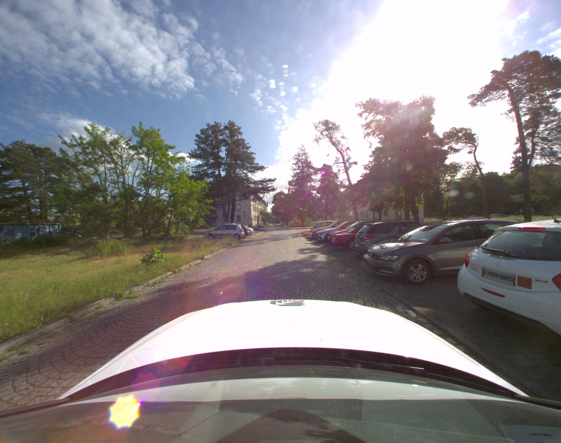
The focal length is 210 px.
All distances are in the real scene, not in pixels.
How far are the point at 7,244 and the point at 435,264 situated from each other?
18693 millimetres

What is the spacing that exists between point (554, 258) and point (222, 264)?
25.9 feet

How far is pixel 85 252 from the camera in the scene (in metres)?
11.8

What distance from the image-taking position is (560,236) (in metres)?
2.51

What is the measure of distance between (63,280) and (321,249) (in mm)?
9894

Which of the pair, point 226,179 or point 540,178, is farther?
point 540,178

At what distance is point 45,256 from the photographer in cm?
1102

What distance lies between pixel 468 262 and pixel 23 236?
74.2ft

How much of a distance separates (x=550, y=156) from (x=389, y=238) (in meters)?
56.0

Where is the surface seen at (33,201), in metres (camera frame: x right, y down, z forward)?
(-46.55, -3.46, 38.91)

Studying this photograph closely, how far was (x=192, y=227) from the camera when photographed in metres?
17.7

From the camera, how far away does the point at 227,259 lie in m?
8.99

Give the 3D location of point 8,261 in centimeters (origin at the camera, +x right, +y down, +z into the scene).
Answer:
(-1214, 180, 925)

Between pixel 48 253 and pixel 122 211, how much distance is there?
7985 mm

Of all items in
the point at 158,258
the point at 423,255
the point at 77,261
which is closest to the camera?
the point at 423,255

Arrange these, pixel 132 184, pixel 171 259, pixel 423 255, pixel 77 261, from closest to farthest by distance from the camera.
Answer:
pixel 423 255
pixel 171 259
pixel 77 261
pixel 132 184

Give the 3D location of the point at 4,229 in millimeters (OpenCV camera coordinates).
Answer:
(-18564, 598, 13927)

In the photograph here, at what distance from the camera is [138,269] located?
6.53 meters

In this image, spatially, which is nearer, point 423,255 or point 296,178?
point 423,255

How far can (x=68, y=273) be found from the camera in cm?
668

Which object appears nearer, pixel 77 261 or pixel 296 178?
pixel 77 261

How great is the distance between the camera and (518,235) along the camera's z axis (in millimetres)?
3044

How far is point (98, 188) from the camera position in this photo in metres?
15.6
